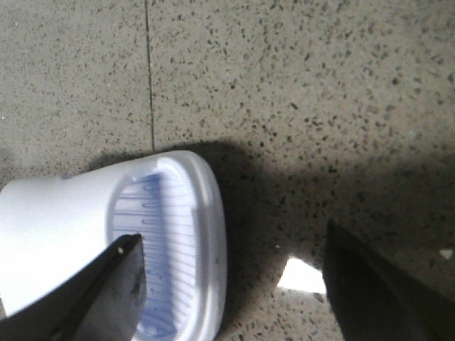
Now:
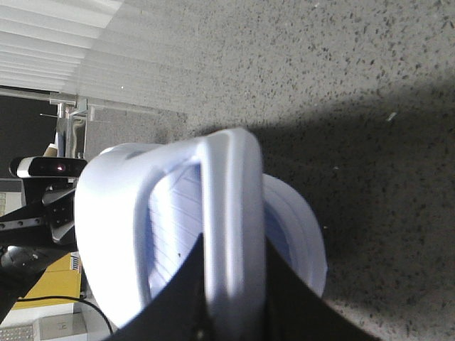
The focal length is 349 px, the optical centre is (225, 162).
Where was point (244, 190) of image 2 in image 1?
moved
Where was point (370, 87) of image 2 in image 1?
[54, 111]
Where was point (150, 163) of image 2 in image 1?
moved
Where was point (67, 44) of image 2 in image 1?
out of view
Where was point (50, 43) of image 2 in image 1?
out of view
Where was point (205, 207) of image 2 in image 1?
moved
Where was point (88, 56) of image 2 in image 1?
out of view
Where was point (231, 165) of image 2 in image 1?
moved
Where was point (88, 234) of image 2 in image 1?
out of view
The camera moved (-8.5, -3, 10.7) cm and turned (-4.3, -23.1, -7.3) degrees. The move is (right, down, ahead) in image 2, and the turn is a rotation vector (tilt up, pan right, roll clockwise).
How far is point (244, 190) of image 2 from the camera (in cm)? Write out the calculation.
Same point in image 1: it moved, so can't triangulate
Estimated depth ≈ 8.6 cm
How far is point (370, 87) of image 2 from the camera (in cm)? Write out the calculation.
Same point in image 1: (54, 111)
Lens distortion: small
With the camera's turn undone = (54, 111) rotated by (4.3, 23.1, 7.3) degrees = (214, 79)
Disparity in x = 214 - 370 = -156 px
Pixels from centre = 214 - 225 = -11 px
Depth = (focal length · move right - pixels from centre · move ahead) / disparity = (349 · (-8.5) - (-11) · 10.7) / (-156) = (-2966.5 - (-117.7)) / (-156) = -2848.8 / (-156) = 18.3 cm
